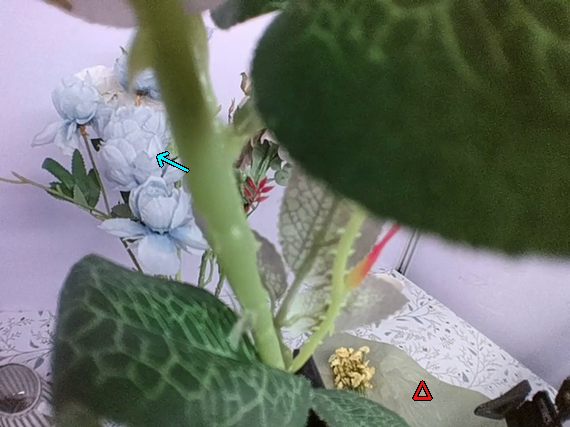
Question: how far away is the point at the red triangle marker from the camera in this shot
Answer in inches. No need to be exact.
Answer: 19 inches

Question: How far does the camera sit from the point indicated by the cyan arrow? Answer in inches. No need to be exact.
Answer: 8 inches

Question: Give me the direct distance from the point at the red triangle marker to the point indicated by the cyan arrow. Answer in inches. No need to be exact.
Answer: 23 inches

